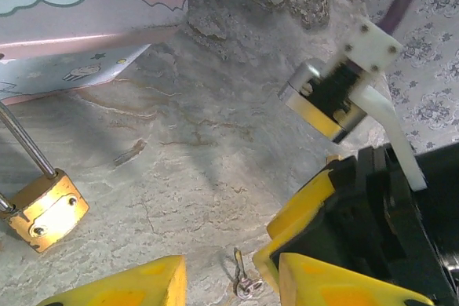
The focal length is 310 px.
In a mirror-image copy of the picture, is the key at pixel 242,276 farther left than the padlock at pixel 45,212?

Yes

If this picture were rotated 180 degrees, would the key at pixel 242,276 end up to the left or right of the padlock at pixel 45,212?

Left

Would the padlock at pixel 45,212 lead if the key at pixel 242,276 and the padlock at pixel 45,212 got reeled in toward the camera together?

Yes

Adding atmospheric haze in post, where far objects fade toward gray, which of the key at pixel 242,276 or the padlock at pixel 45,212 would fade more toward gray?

The key

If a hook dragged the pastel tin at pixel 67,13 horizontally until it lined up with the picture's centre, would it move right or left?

Right

